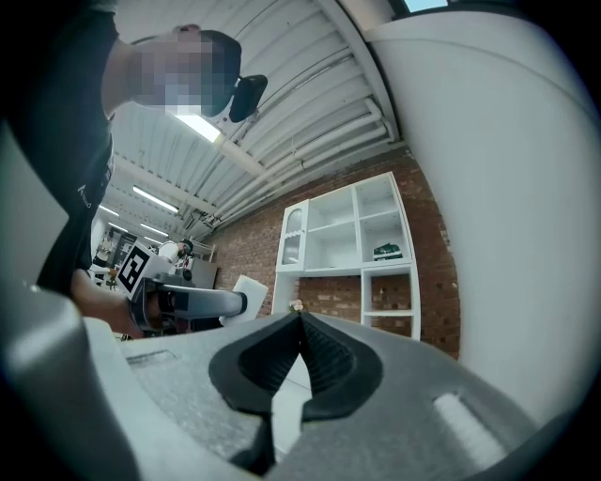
In camera coordinates, the spot at x=298, y=109 has a depth of 1.3 m.
The camera sees the spot at x=190, y=166 at a depth of 2.1 m.
The spot at x=409, y=334 and the spot at x=207, y=263 differ in depth, and the closer of them is the spot at x=409, y=334.
The 3D distance between the spot at x=409, y=334 and the spot at x=207, y=263 comes to 3.2 m.
